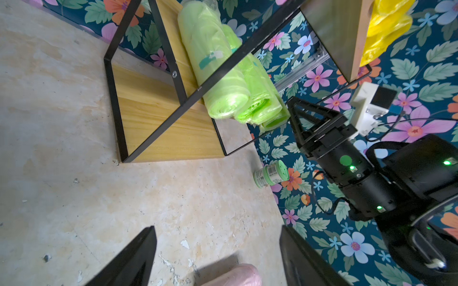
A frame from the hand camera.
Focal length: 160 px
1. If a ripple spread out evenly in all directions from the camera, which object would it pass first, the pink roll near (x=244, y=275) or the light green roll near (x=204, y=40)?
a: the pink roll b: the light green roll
b
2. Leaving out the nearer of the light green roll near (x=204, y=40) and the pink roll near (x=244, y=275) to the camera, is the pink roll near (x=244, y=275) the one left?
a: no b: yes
b
